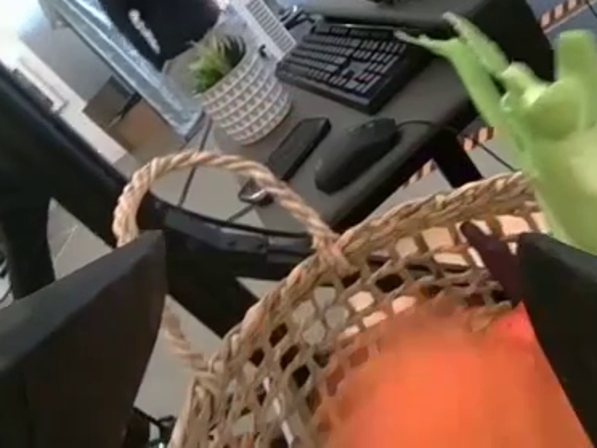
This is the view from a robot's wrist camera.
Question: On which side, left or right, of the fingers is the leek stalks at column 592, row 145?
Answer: right

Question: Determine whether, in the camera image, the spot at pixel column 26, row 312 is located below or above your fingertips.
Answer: below

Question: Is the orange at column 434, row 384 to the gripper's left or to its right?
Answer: right

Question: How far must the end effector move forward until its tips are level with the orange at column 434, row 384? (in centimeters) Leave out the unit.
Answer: 17.2

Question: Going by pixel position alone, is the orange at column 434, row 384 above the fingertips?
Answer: no

